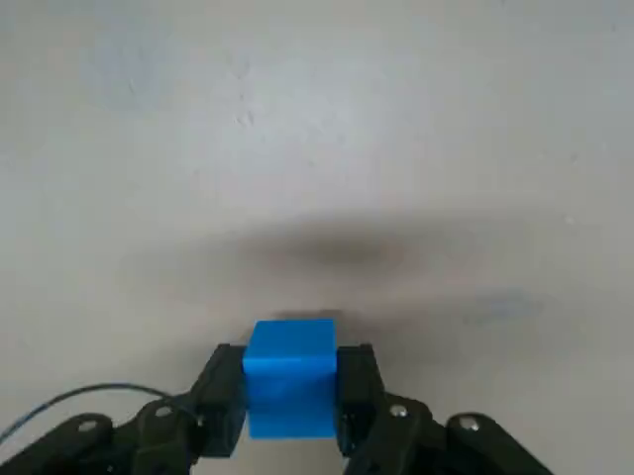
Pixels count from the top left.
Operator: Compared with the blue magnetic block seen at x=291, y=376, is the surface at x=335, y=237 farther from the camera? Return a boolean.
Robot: true
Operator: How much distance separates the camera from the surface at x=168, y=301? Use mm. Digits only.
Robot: 200
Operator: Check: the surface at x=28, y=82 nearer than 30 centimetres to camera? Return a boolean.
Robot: true
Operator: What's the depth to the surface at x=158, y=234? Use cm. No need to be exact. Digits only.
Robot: 19
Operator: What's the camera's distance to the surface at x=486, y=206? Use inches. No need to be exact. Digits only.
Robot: 8
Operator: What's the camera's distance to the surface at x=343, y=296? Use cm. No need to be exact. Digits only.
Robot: 20
